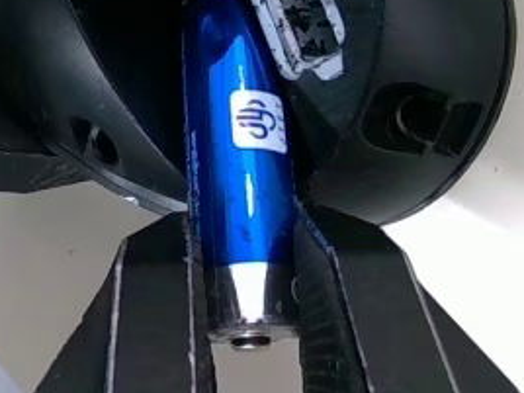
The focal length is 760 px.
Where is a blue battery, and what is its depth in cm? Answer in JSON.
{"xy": [241, 204], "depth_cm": 9.0}
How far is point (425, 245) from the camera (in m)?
0.11
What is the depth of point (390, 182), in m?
0.10
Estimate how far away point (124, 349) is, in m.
0.07
